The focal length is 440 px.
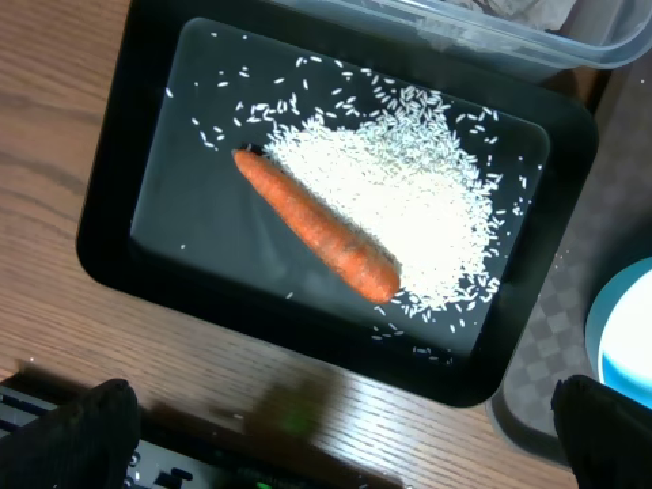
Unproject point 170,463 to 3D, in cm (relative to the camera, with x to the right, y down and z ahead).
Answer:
(-10.6, 15.0, 30.3)

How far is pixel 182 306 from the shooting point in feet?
0.945

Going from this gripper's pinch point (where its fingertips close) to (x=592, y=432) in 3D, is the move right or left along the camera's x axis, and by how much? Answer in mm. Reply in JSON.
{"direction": "right", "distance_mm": 46}

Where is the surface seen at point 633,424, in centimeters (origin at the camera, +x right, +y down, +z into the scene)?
(5.0, 2.9, 6.9)

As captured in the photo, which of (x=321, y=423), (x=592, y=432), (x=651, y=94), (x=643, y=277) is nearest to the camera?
(x=592, y=432)

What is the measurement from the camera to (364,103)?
10.90 inches

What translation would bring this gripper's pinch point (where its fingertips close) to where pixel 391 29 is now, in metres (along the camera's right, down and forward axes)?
(0.031, -0.145, 0.131)

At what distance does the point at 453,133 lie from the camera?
27.2 cm

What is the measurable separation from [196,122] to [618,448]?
0.283 meters

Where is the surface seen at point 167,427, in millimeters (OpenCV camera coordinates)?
(-116, 134, 327)

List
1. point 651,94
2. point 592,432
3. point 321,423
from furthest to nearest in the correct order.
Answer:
point 321,423 > point 651,94 > point 592,432

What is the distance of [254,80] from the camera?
11.20 inches

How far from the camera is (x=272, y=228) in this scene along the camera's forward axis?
29.6 cm

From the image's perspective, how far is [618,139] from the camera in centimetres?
25.9

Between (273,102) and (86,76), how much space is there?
0.425 ft

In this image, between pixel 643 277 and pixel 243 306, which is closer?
pixel 643 277

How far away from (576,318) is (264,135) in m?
0.233

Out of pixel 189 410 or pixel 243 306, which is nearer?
pixel 243 306

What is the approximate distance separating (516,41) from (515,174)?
0.345 feet

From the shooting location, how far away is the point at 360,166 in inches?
11.05

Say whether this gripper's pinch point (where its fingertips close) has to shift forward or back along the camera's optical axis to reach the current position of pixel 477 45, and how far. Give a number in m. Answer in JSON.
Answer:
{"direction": "forward", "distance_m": 0.116}

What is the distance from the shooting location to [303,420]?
1.029ft

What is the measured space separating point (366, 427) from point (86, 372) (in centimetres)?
21.0

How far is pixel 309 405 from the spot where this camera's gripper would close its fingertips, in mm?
231

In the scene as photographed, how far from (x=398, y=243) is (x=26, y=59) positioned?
0.280 m

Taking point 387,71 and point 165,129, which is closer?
point 387,71

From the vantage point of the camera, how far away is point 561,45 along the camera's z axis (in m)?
0.173
